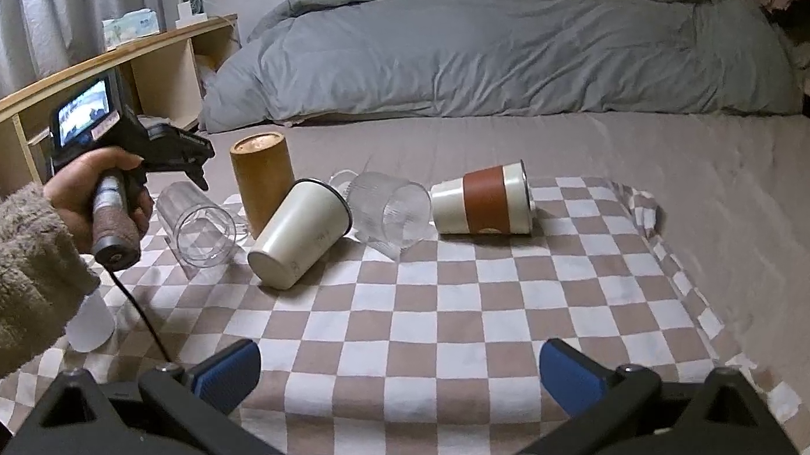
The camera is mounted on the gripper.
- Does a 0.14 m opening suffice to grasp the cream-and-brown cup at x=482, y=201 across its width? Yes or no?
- yes
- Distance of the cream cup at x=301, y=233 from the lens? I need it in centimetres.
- 42.2 cm
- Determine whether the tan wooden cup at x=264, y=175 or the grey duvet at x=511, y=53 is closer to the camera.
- the tan wooden cup
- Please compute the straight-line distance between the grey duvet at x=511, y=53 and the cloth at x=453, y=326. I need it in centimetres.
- 92.2 cm
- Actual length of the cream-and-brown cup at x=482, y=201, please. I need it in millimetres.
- 108 mm
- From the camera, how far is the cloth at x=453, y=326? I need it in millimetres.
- 365 mm
